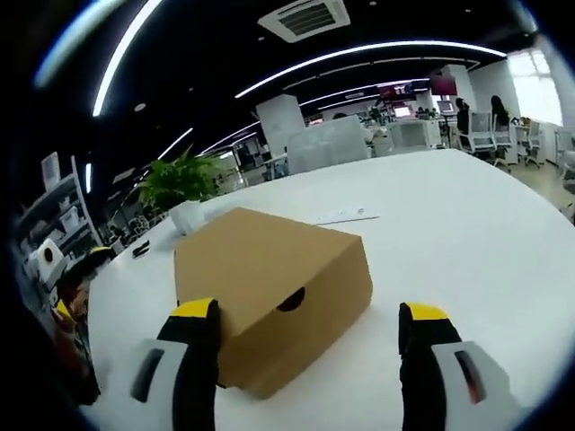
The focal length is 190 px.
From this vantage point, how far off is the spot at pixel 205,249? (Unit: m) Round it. about 0.23m
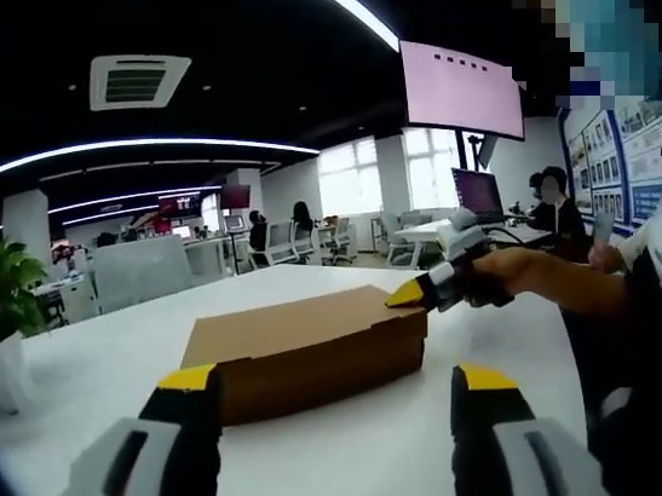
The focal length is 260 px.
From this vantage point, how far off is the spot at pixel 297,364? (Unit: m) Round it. about 0.25m
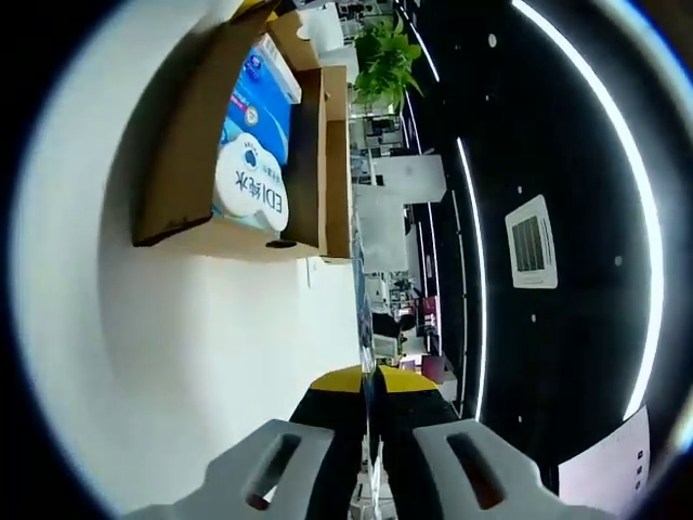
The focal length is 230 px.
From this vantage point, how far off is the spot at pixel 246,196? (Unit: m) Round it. about 0.14m
